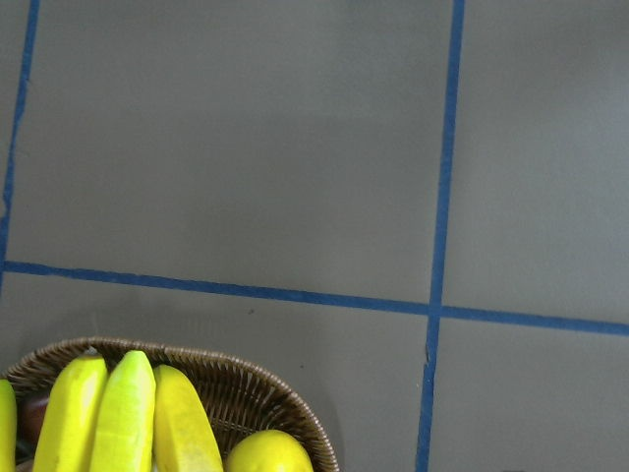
[request] In this picture, how far from the camera is the surface at column 472, row 399? (in centimeters) No need to be exact. Tell me briefly.
[reply] Approximately 39 centimeters.
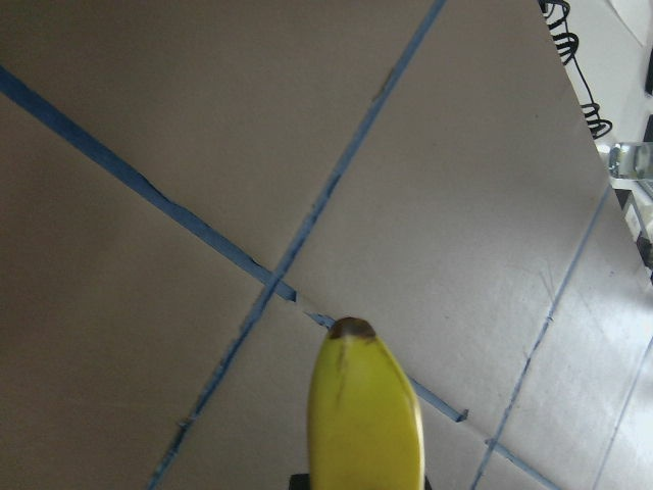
[request] In this picture, how far from the camera is the surface at column 457, row 351? (in centimeters) No need to be exact. Tell me briefly.
[reply] Approximately 55 centimeters.
